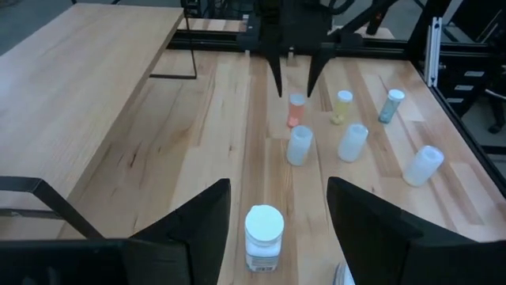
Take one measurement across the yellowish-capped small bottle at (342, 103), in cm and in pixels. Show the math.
True size ≈ 6.4 cm
Edges: (338, 123), (346, 90)
Size in the image = sqrt((346 - 338)^2 + (123 - 90)^2) = 34 px
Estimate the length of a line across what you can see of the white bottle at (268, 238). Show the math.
True size ≈ 3.6 cm
Edges: (245, 238), (281, 238)
Size in the image = 281 - 245 = 36 px
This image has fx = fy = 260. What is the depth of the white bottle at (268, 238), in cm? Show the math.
Depth = focal length * true size / size in the image = 260 * 3.6 / 36 = 26.0 cm
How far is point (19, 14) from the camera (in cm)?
209.0
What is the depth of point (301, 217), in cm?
35.4
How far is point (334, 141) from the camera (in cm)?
45.4
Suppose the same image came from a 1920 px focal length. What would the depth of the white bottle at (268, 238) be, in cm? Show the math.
Depth = focal length * true size / size in the image = 1920 * 3.6 / 36 = 192.0 cm
